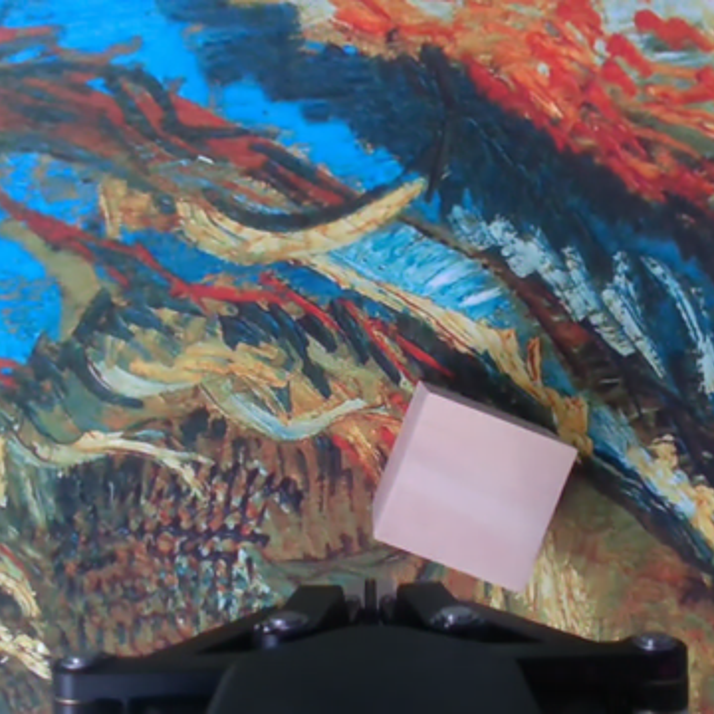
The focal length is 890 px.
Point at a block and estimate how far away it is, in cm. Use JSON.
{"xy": [480, 465], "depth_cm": 32.7}
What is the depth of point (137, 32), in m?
0.37
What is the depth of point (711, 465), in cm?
38.7
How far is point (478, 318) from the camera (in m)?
0.38
